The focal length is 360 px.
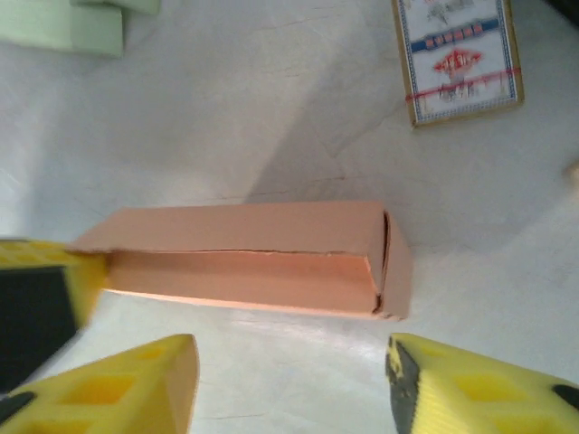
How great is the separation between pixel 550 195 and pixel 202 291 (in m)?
0.202

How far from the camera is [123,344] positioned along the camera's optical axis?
33.6 centimetres

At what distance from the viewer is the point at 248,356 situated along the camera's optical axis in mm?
287

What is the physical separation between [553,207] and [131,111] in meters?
0.320

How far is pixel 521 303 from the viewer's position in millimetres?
214

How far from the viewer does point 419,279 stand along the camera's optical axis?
235mm

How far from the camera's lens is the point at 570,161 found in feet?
0.656

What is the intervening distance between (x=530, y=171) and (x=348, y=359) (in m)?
0.170

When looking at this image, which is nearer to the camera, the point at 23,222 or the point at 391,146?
the point at 391,146

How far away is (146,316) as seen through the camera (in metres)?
0.323

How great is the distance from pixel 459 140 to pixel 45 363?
0.817 ft

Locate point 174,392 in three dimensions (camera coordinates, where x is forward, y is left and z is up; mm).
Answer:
(78, 25, -39)

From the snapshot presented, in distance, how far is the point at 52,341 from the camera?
15.4cm

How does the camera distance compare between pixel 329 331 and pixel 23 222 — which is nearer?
pixel 329 331

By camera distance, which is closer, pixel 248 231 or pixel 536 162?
pixel 248 231

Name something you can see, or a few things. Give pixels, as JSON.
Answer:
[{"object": "box", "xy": [245, 258]}]

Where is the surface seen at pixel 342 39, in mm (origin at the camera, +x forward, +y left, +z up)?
(239, -39, 121)

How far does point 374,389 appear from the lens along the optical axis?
9.92 inches
